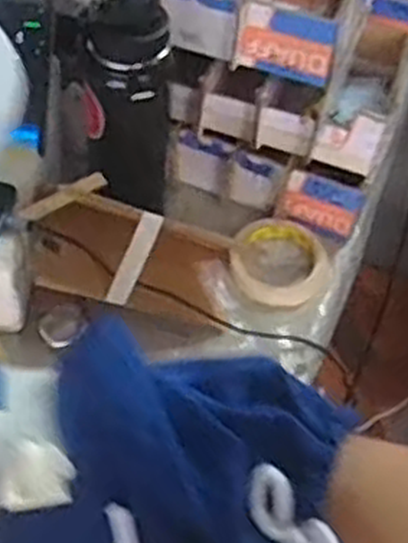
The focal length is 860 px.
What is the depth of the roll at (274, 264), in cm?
86.2
